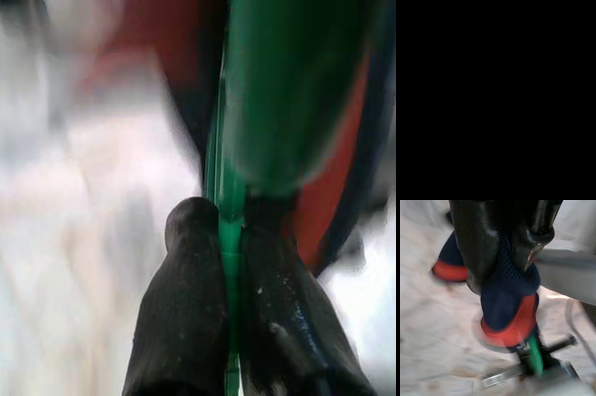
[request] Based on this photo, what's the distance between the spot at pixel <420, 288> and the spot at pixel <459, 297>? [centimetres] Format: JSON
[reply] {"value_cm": 23.4}
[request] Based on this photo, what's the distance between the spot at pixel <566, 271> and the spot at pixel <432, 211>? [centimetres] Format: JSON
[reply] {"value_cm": 67.6}
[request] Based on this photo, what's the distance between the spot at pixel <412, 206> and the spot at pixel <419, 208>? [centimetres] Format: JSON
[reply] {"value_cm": 3.2}
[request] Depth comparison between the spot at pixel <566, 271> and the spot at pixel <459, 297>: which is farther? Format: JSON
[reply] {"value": "spot at pixel <459, 297>"}
